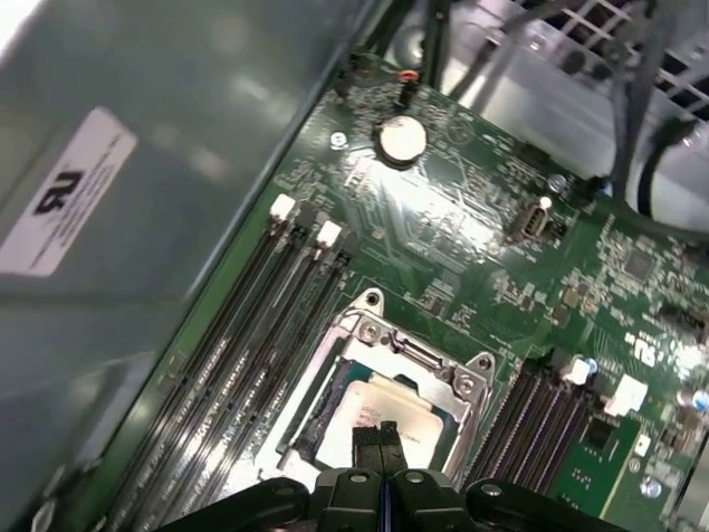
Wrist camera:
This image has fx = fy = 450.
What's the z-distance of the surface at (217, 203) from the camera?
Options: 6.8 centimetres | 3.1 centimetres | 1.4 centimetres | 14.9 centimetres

14.9 centimetres

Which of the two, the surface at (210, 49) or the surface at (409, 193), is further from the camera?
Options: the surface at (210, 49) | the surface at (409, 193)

the surface at (409, 193)

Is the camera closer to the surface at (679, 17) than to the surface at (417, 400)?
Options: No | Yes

Yes

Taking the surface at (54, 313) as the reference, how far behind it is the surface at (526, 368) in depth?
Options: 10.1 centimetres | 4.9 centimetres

10.1 centimetres

